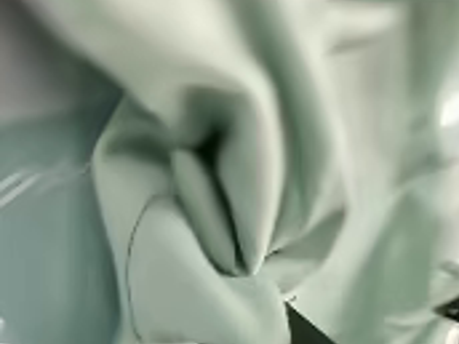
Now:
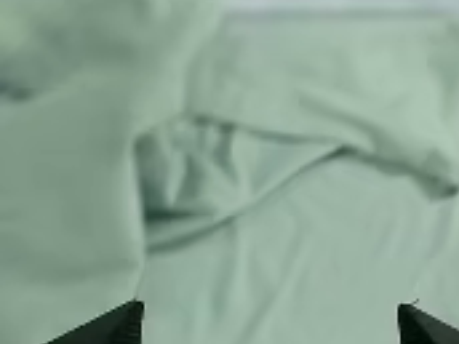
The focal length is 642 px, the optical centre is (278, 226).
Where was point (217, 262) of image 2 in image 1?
out of view
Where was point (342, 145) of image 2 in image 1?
out of view
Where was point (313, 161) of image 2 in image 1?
out of view
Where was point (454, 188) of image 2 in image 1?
out of view
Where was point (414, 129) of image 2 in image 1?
out of view
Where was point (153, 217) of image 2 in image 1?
out of view
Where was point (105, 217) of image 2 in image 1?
out of view
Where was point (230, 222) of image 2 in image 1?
out of view
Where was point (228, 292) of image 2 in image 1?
out of view
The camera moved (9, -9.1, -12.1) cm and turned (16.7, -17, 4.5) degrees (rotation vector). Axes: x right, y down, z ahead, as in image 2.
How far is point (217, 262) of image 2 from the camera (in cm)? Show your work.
In image 1: out of view, so can't triangulate
Depth by eye ≈ 38.3 cm
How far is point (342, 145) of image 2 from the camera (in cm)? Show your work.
In image 1: out of view, so can't triangulate
Depth by eye ≈ 45.5 cm
